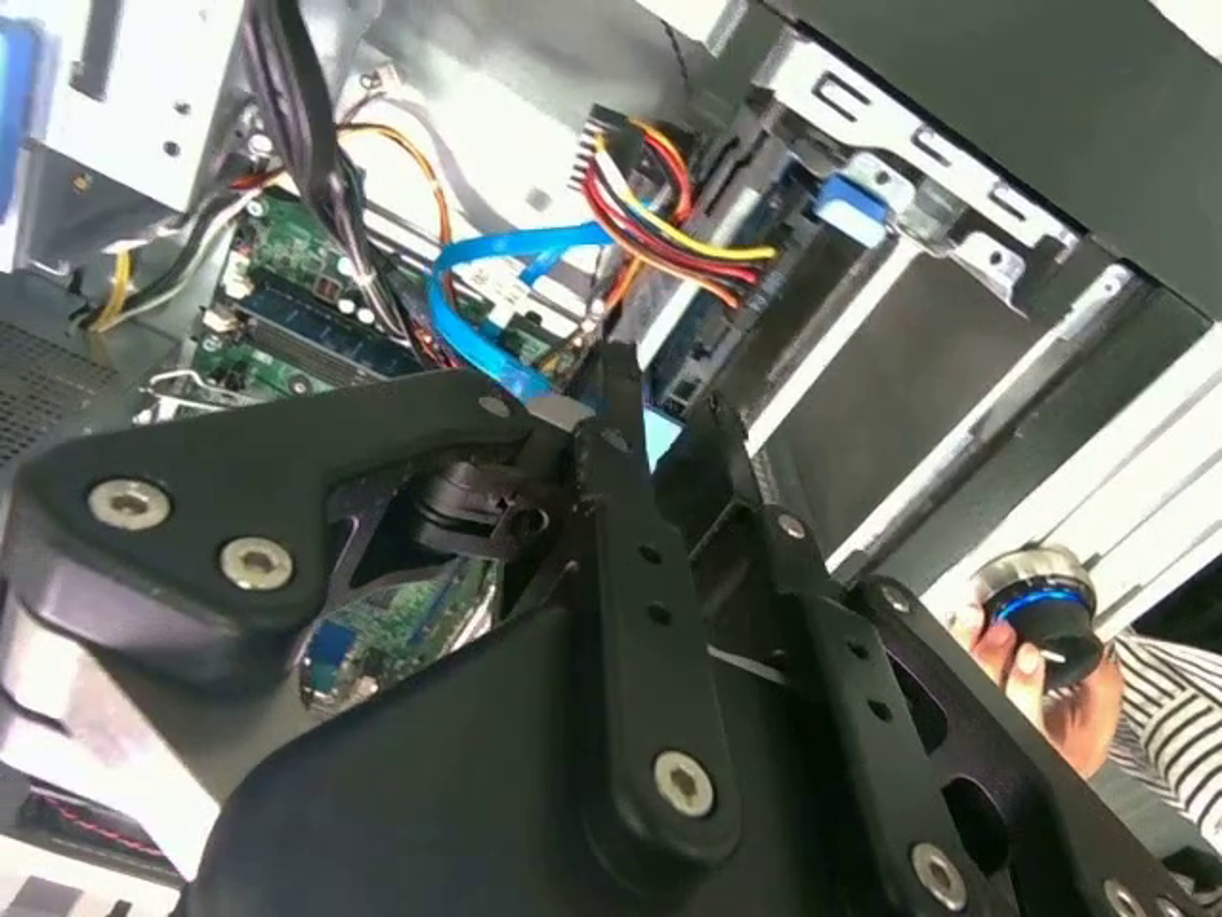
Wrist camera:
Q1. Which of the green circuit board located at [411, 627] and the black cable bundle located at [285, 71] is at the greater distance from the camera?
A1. The green circuit board.

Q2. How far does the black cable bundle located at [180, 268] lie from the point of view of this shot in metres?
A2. Approx. 0.328 m.

